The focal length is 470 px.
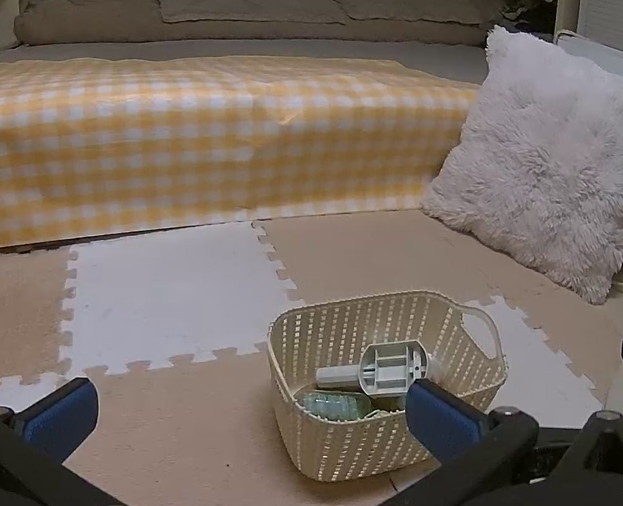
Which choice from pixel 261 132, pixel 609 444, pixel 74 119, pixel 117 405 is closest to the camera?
pixel 609 444

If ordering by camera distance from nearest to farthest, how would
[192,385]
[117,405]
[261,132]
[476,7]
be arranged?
1. [117,405]
2. [192,385]
3. [261,132]
4. [476,7]

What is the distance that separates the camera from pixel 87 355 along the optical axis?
0.45 meters

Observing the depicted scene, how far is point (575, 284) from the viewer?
2.092 feet

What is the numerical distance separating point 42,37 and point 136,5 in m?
0.35

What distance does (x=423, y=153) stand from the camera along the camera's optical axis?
78.3cm

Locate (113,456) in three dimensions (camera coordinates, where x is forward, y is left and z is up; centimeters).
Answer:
(34.8, 16.7, -17.5)

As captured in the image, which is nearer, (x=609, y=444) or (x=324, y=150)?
(x=609, y=444)

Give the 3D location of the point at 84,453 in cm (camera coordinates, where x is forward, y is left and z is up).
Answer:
(34.4, 19.4, -17.5)

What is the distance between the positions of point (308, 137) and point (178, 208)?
0.22m

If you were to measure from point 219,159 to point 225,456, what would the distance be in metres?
0.42

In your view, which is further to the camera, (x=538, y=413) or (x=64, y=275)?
(x=64, y=275)

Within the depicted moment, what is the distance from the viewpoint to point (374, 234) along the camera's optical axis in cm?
73.7

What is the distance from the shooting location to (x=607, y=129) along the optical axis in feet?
1.89

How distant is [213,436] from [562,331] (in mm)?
465

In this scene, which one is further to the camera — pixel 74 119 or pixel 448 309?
pixel 74 119

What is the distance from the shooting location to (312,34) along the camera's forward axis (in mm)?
1645

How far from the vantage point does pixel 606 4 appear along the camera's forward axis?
1313mm

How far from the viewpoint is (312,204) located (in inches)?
30.30

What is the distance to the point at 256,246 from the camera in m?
0.68

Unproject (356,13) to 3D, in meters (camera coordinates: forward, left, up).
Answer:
(1.710, -0.204, 0.965)

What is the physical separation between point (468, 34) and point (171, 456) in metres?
2.10

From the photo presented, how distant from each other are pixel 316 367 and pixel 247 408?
78mm
